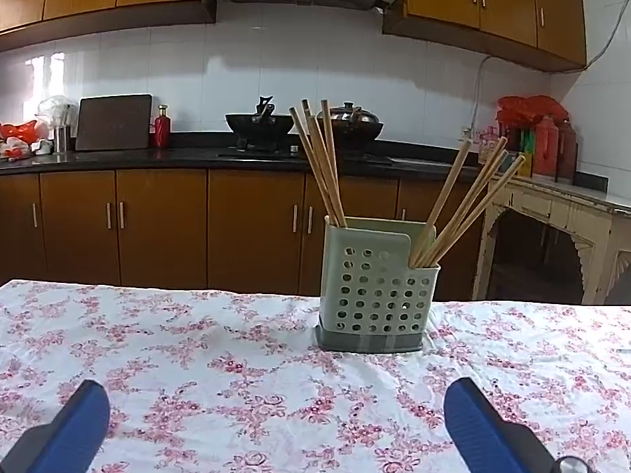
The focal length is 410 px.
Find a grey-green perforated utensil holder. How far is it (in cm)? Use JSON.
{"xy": [373, 298], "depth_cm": 43.3}
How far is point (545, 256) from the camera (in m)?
1.624
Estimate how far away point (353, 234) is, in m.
0.411
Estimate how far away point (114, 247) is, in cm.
160.3
